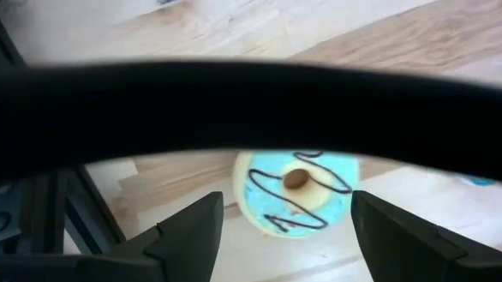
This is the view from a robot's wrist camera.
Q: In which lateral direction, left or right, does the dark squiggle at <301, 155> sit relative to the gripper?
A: right
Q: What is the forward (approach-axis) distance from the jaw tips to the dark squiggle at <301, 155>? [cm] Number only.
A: 6.4
